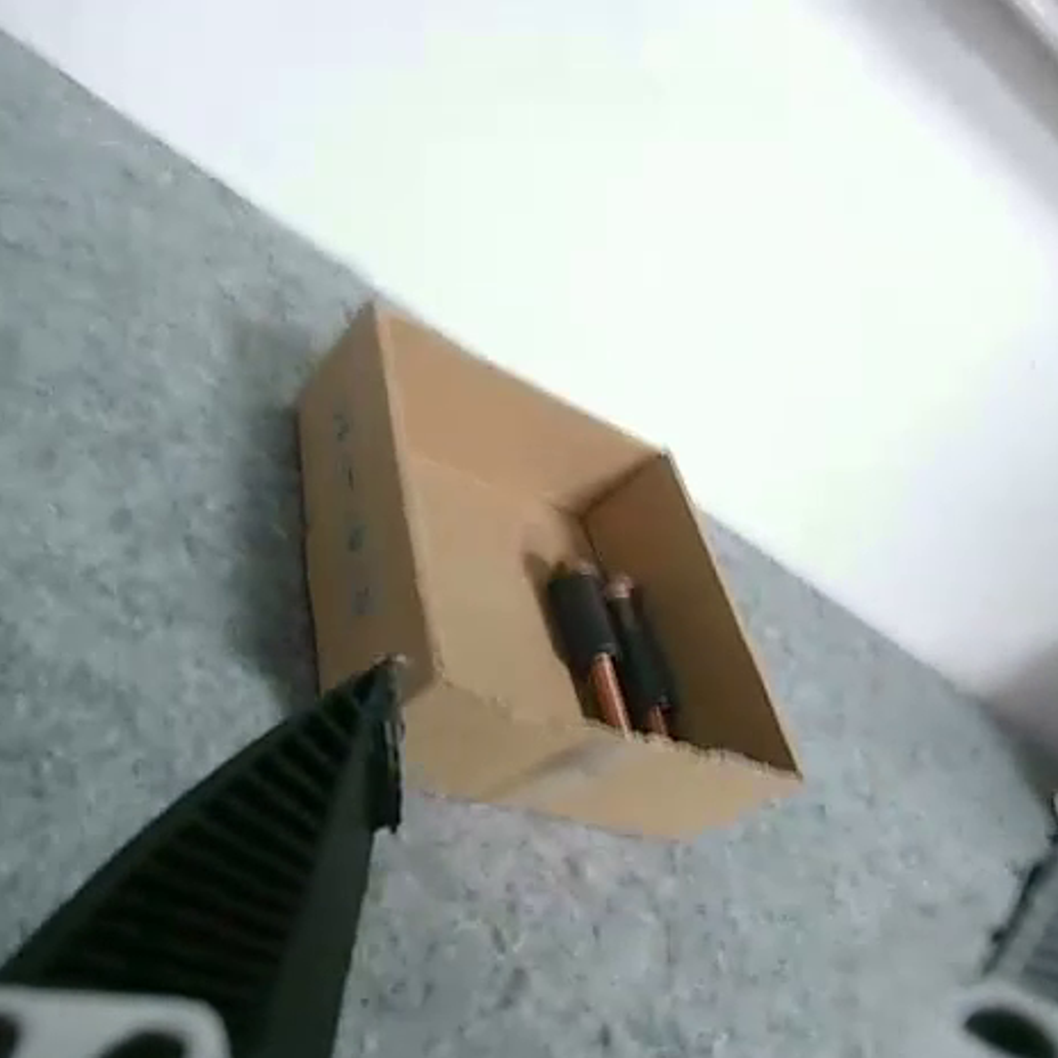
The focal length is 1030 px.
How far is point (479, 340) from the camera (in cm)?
47.9
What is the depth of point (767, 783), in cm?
32.1
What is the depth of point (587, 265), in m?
0.452
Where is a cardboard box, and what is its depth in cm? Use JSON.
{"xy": [452, 479], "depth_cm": 39.8}
